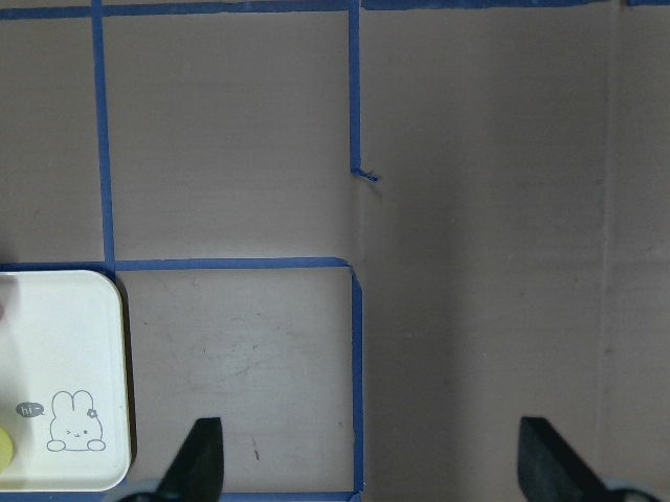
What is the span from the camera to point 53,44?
0.457m

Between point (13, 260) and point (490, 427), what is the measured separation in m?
0.500

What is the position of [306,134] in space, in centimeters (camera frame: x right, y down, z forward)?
(-3.0, -11.3, 46.2)

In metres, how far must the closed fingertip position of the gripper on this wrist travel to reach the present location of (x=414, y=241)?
0.323

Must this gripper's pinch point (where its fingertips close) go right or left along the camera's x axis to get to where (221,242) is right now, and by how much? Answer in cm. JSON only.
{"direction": "left", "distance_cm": 12.5}

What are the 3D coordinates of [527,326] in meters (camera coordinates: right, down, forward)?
(0.185, 0.072, 0.475)

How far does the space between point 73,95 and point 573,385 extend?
560mm

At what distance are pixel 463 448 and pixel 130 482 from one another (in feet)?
1.113

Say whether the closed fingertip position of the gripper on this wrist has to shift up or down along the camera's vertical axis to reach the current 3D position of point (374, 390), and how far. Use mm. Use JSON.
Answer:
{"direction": "down", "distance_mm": 79}

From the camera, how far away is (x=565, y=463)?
11.8 centimetres

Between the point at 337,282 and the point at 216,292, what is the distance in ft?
0.392

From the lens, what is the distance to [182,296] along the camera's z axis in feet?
1.564

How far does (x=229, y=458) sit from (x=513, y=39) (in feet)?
1.614

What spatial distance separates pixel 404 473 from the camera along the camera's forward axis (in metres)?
0.489

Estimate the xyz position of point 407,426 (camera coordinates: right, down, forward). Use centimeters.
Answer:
(7.0, 17.3, 48.5)

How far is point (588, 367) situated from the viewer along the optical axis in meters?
0.478

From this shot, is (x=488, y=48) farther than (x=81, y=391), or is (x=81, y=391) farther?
(x=81, y=391)

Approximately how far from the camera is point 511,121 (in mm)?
459

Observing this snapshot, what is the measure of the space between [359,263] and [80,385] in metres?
0.304

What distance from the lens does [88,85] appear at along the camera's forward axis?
0.460 m

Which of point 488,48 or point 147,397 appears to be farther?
point 147,397

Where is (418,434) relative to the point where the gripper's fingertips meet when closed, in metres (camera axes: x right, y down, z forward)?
(0.068, 0.124, 0.326)

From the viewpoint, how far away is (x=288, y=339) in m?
0.479

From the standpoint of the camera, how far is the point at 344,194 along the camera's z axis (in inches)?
18.35
